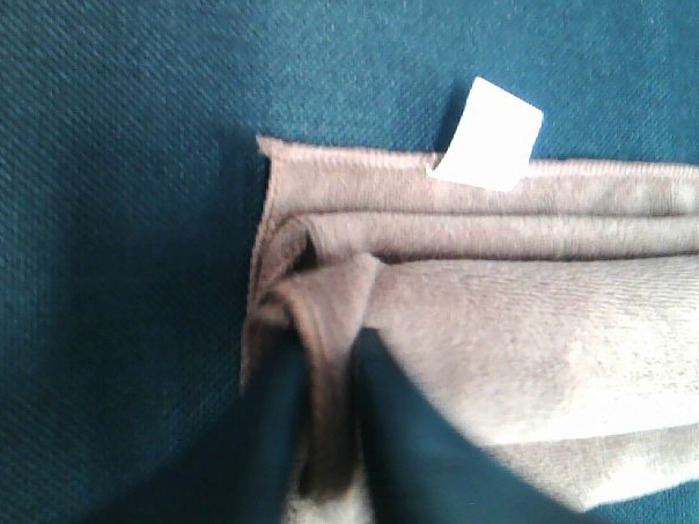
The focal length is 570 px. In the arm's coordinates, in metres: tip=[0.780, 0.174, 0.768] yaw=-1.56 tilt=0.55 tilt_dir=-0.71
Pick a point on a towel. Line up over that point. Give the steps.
Towel: pixel (537, 339)
Spot straight below the gripper: (270, 341)
Error right in the image ≈ 0.065 m
Error up in the image ≈ 0.002 m
Image right, in the arm's axes = (cos(yaw), sin(yaw)) = (cos(-1.56), sin(-1.56)) = (0.011, -1.000)
Image up, in the arm's axes = (-sin(yaw), cos(yaw)) = (1.000, 0.011)
Move = error right × image right + error up × image up = 0.065 × (0.011, -1.000) + 0.002 × (1.000, 0.011) = (0.003, -0.065) m
Target = tip + move = (0.780, 0.174) + (0.003, -0.065) = (0.783, 0.109) m
Length of the move = √(0.003² + (-0.065)²) = 0.065 m
Lined up already (within 0.02 m)? 0.065 ≥ 0.02, so no
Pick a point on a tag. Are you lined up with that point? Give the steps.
Tag: pixel (487, 134)
Spot straight below the gripper: (270, 341)
Error right in the image ≈ 0.070 m
Error up in the image ≈ 0.062 m
Image right, in the arm's axes = (cos(yaw), sin(yaw)) = (cos(-1.56), sin(-1.56)) = (0.011, -1.000)
Image up, in the arm's axes = (-sin(yaw), cos(yaw)) = (1.000, 0.011)
Move = error right × image right + error up × image up = 0.070 × (0.011, -1.000) + 0.062 × (1.000, 0.011) = (0.063, -0.069) m
Target = tip + move = (0.780, 0.174) + (0.063, -0.069) = (0.843, 0.105) m
Length of the move = √(0.063² + (-0.069)²) = 0.093 m
Lined up (within 0.02 m)? 0.093 ≥ 0.02, so no
